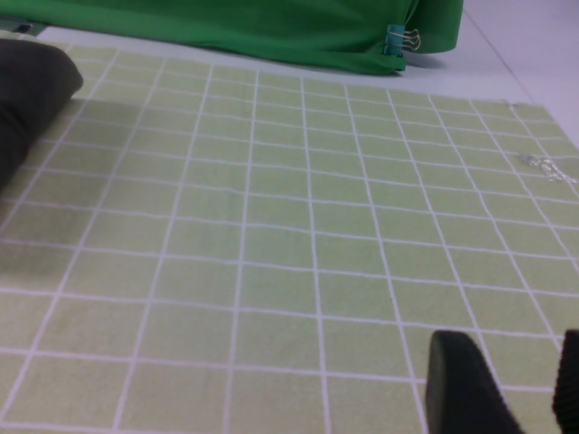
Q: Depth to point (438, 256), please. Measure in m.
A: About 0.380 m
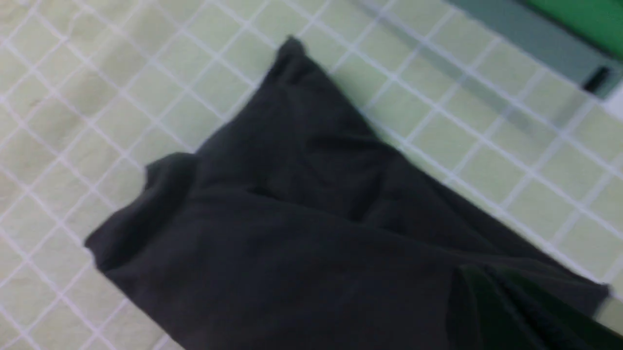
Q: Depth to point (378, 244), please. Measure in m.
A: About 0.314 m
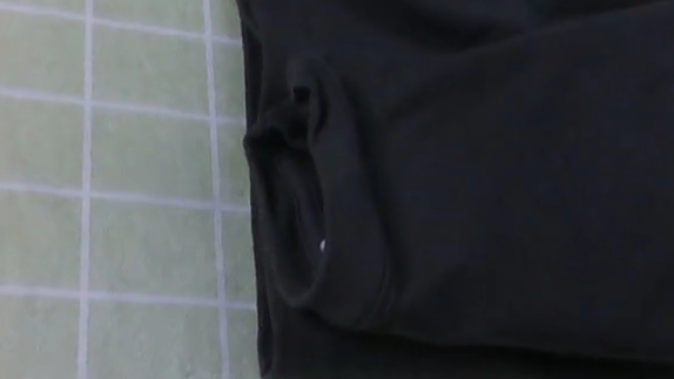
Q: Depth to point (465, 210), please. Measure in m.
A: About 0.359 m
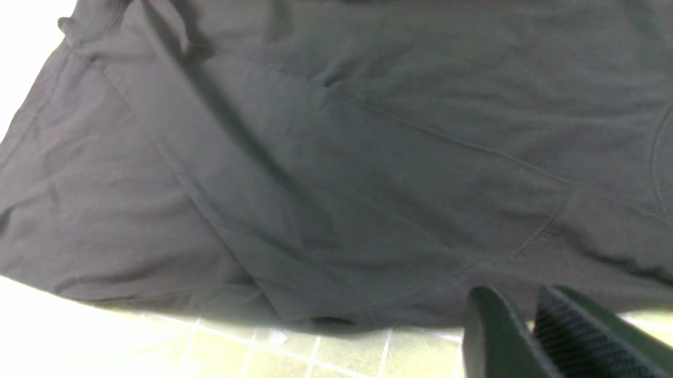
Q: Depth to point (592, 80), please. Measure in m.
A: About 0.366 m
